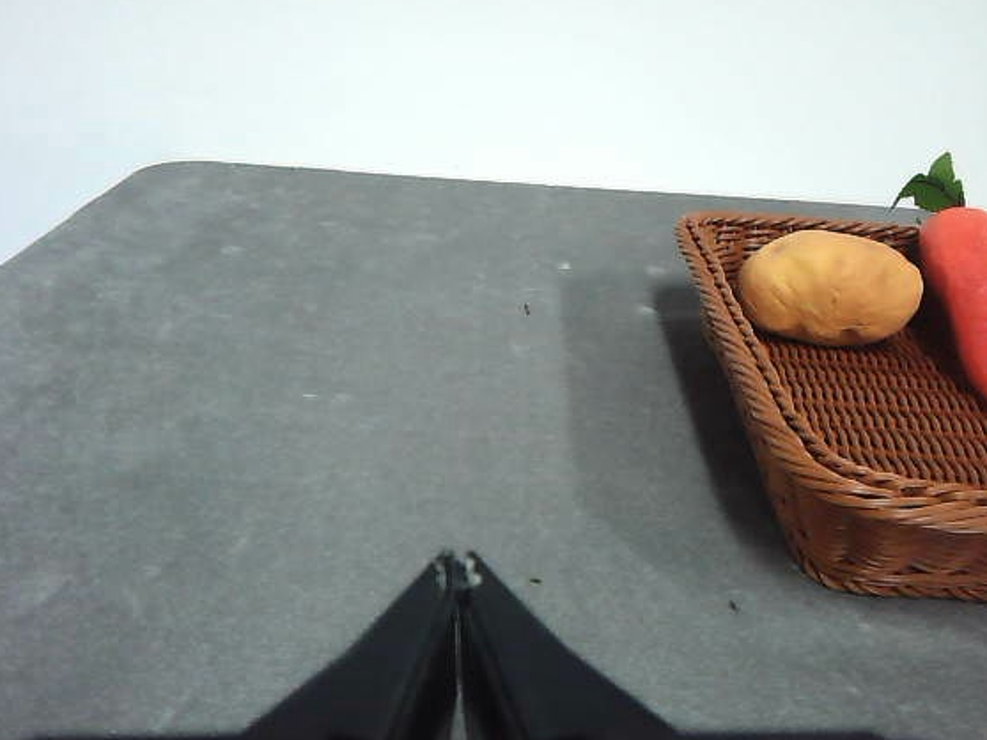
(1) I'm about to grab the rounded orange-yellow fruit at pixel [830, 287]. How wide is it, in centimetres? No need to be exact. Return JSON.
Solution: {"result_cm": 6}
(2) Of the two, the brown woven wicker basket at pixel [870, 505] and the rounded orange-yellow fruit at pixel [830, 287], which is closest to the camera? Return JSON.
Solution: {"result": "brown woven wicker basket"}
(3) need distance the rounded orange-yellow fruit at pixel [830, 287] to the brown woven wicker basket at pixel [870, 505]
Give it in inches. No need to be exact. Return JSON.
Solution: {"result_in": 8}
